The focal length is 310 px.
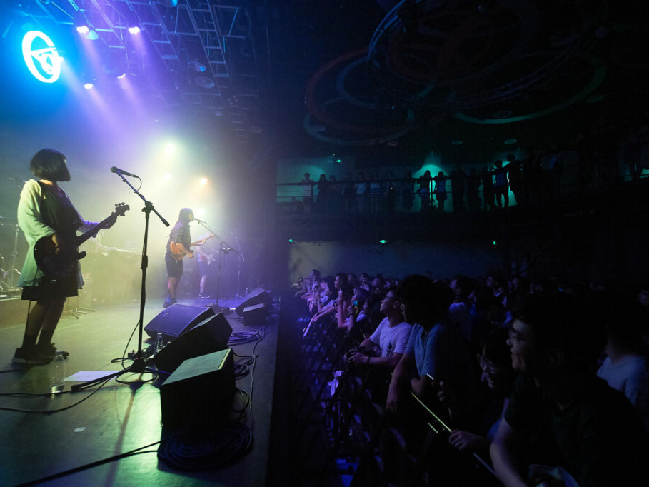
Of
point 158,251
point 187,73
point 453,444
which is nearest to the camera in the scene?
point 453,444

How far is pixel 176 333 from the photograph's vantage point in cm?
346

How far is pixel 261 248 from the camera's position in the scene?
1256 centimetres

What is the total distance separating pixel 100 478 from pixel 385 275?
13.9m

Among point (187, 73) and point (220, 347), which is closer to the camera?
point (220, 347)

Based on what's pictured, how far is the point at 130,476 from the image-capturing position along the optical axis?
148 cm

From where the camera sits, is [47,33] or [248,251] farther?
[248,251]

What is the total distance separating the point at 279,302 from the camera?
9.13 metres

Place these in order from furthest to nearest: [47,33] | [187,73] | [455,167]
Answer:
[455,167] → [187,73] → [47,33]

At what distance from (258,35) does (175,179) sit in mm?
6256

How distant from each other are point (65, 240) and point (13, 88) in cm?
546

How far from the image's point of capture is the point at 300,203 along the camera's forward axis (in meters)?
12.8

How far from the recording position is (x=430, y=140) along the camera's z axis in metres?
13.4

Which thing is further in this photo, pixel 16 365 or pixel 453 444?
pixel 16 365

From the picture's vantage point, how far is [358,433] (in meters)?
2.94

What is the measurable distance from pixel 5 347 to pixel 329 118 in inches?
431

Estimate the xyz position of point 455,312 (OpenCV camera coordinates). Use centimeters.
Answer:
(164, 85, 379)

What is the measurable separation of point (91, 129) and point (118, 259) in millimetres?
3541

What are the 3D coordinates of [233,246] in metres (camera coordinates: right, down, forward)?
(-3.31, 0.12, 11.78)

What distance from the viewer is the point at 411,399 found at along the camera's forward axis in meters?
2.00

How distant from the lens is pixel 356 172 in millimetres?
16010

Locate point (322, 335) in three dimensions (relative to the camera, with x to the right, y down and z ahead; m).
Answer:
(-0.02, 1.97, 6.71)

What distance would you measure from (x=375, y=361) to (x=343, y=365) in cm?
131
